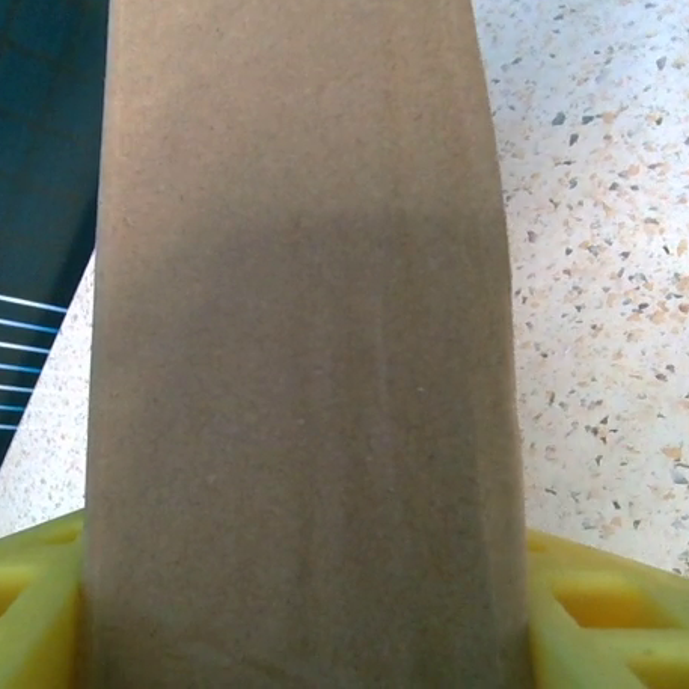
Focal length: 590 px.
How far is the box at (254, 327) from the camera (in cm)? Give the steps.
Actual span: about 5.0 cm
Edges: (95, 327), (511, 327)
Span in pixels = 511 - 95 = 416 px
Depth = focal length * actual span / span in pixels = 590 * 5.0 / 416 = 7.1 cm
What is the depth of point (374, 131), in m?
0.073
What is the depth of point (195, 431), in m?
0.068
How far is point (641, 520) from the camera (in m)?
0.153
